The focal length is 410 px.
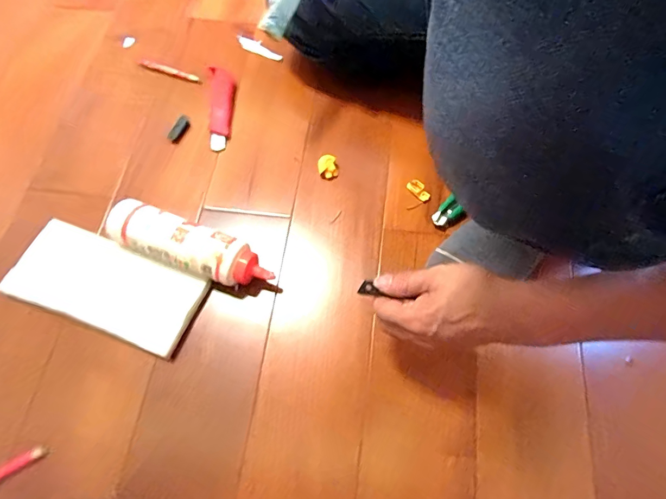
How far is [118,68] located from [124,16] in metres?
0.150

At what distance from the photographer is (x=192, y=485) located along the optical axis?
44.3 cm

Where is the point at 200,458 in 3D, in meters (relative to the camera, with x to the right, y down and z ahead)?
(-0.143, 0.227, 0.455)

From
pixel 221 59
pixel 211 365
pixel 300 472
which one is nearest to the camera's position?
pixel 300 472

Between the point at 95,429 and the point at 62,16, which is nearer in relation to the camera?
the point at 95,429

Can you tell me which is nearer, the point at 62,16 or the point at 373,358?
the point at 373,358

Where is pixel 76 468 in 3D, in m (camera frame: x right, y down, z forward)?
(-0.273, 0.235, 0.458)

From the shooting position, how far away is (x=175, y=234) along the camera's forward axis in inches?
19.72

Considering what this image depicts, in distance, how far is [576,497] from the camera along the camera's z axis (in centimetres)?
42.3

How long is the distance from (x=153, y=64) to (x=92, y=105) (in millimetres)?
121

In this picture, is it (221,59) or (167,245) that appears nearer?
(167,245)

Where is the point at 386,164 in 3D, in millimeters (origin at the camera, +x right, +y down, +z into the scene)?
(80, -128, 605)

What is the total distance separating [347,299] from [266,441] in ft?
0.608

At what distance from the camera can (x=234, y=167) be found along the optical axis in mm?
617

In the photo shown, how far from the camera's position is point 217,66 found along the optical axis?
68.7 cm

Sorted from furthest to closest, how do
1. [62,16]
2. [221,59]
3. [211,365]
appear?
[62,16]
[221,59]
[211,365]

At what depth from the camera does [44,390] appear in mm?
491

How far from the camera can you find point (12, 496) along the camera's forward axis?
1.496ft

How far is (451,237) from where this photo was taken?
0.514 m

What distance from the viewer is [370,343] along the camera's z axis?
49.4 cm

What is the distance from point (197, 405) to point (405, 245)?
1.046ft

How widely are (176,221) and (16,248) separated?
0.235 meters

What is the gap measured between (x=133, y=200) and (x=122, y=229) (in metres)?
0.040
